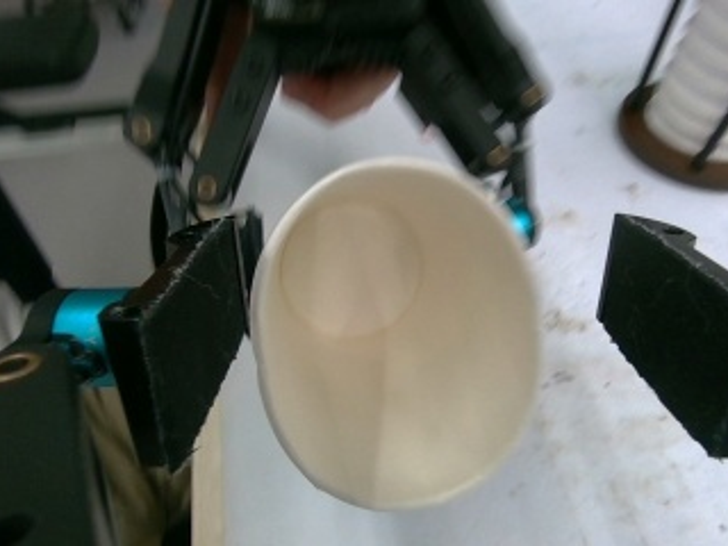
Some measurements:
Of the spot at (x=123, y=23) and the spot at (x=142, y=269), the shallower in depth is the spot at (x=142, y=269).
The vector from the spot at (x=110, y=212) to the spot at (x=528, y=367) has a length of 48in.
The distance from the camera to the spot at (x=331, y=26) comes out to 6in.
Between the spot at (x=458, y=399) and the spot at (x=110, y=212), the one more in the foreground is the spot at (x=458, y=399).
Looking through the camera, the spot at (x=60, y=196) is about 47in away.
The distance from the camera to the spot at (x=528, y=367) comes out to 5in.
